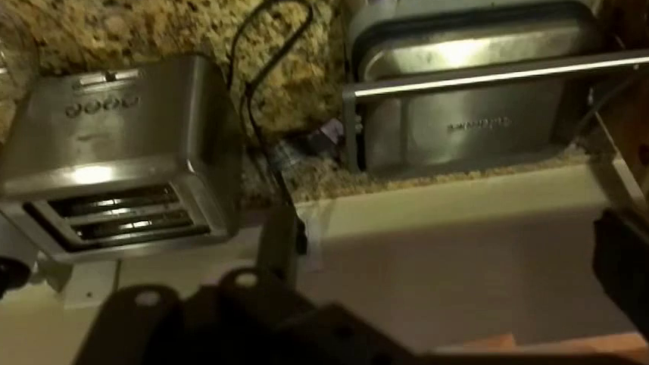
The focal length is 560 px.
> What's the distance from my viewpoint to the spot at (321, 201)?
The z-distance from the camera to the spot at (321, 201) is 853 millimeters.
> Estimate the distance that separates the steel countertop grill at pixel (464, 129) and the steel toaster at pixel (119, 151).
From the steel countertop grill at pixel (464, 129) to the steel toaster at pixel (119, 151) it is 407 millimeters.
> How far are the spot at (1, 47) and the spot at (38, 130) from each other?
The distance from the spot at (1, 47) to the spot at (38, 130) is 125 millimeters.
> At what distance from the camera does the spot at (1, 47) appear?
The spot at (1, 47) lies at roughly 700 millimeters from the camera.
> How far away from the viewer does the steel toaster at pixel (119, 151) sit?
The steel toaster at pixel (119, 151) is at a depth of 634 millimeters.
> If I'm looking through this camera, how far away is the steel countertop grill at pixel (464, 129)?
The depth of the steel countertop grill at pixel (464, 129) is 679 millimeters.
> Work out how far the spot at (182, 3) is from the camera's viewpoint.
From the look of it, the spot at (182, 3) is 681 millimeters from the camera.
